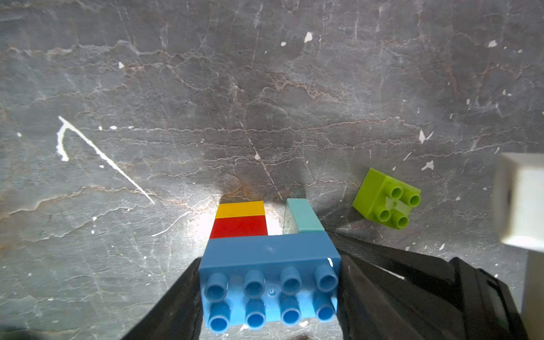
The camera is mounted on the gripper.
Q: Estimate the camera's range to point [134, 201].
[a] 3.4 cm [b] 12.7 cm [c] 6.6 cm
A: b
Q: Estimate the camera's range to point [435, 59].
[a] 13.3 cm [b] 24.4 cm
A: a
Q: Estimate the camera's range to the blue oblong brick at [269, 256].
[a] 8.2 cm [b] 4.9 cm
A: a
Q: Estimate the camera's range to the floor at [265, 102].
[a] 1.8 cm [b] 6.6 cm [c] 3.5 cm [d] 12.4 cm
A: d
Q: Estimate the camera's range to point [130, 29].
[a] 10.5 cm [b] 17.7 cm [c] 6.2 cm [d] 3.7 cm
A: a
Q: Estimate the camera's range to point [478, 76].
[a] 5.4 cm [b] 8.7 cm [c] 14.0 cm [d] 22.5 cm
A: c
